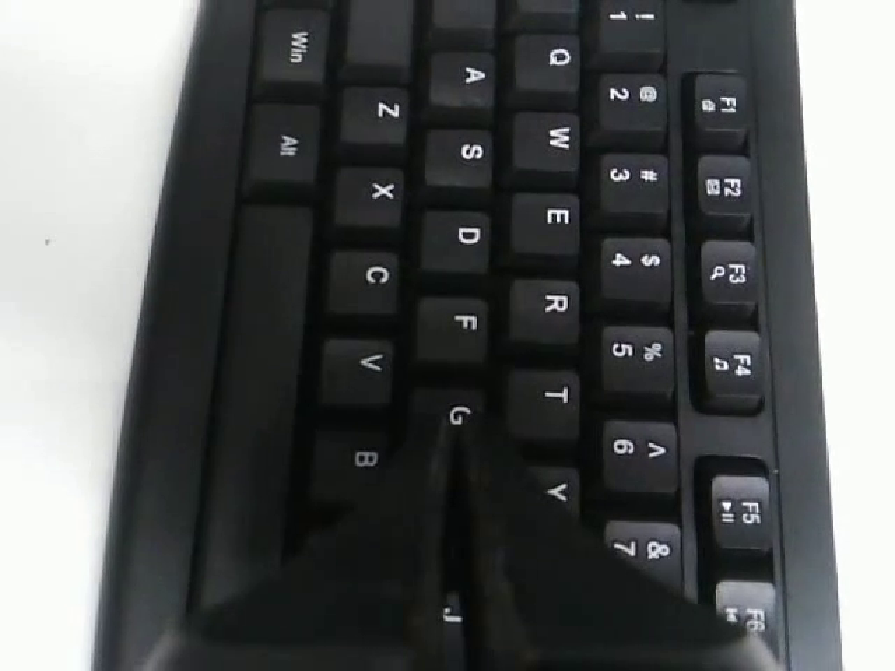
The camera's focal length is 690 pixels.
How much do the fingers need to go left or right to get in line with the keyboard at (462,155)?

right 2 mm

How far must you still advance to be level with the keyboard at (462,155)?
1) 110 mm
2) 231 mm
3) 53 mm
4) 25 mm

3

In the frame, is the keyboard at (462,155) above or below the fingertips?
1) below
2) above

2

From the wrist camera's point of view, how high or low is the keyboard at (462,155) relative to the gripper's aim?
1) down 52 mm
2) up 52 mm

2

